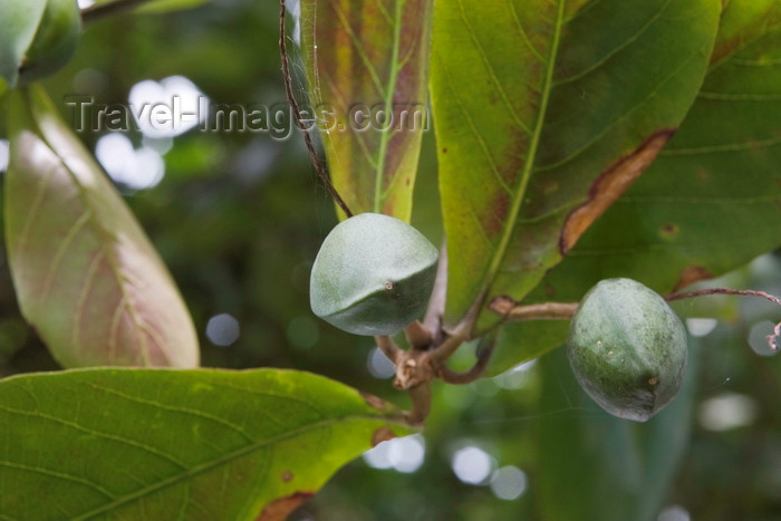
Q: For a 2 in opening, is the glossy leaf located at [85, 254] narrow enough?
A: no
Q: To grasp the ridged green fruit located at [627, 348], what opening width is needed (inches)?
A: approx. 1.5 in
Q: Width across the twig located at [437, 298], please. [inches]
A: approx. 0.2 in
Q: So which is further, the glossy leaf located at [85, 254] or the brown branch located at [741, 292]?
A: the glossy leaf
